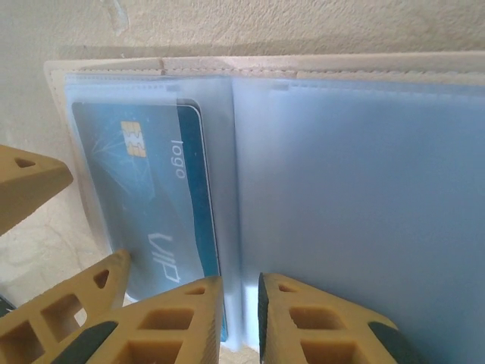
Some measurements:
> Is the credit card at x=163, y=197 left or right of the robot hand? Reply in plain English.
To center on the credit card at x=163, y=197, the arm must translate left.
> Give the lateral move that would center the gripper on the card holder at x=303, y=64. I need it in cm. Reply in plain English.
With respect to the gripper tips, the lateral displacement of the card holder at x=303, y=64 is 1.4 cm to the right.
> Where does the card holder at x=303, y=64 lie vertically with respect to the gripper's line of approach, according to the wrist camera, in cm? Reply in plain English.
In the wrist view, the vertical jog that puts the tool tip in line with the card holder at x=303, y=64 is 6.5 cm up.
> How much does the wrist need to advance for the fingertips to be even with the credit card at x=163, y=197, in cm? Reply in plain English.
Looking down the gripper's axis, the fingertips are behind the credit card at x=163, y=197 by 1.7 cm.
